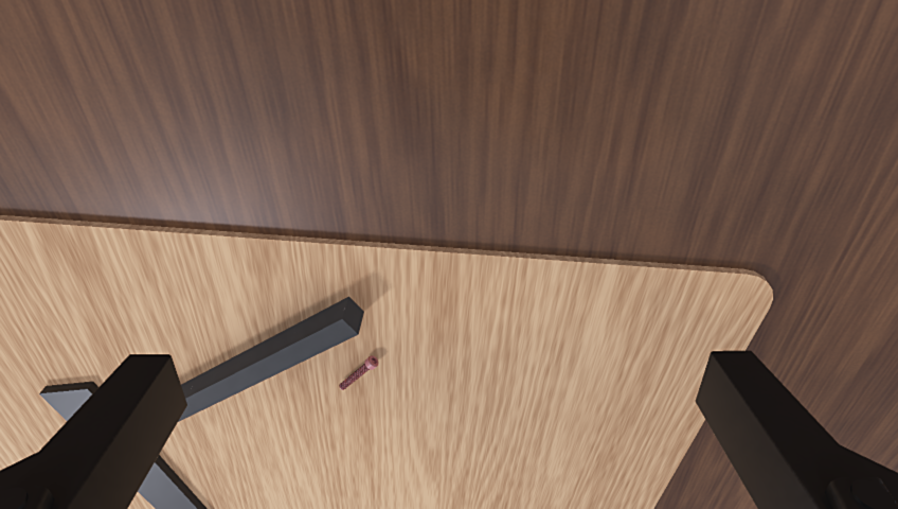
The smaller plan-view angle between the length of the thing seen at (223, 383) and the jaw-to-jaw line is 34 deg.
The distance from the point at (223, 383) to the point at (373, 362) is 5.4 centimetres.
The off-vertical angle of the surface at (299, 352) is 90 deg.
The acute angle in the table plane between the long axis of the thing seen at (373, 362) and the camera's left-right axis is 48 deg.
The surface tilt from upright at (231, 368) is 1 deg.
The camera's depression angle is 53 deg.
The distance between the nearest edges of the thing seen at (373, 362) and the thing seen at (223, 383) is 1.7 centimetres.
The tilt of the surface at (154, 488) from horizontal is 0 deg.
